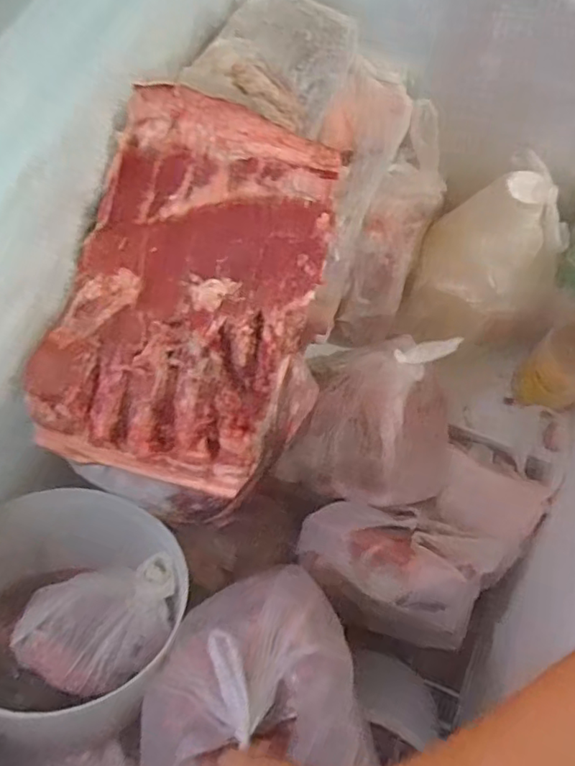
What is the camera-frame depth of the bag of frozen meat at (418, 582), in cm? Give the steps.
Opposite edges: (298, 538), (478, 597)
Actual size across the line of sight ≈ 21.2 cm
Size in pixels = √((478 - 298)² + (597 - 538)²) = 189 px
Focal length ≈ 580 px
Distance = focal length × actual size / size in pixels = 580 × 21.2 / 189 = 65.1 cm
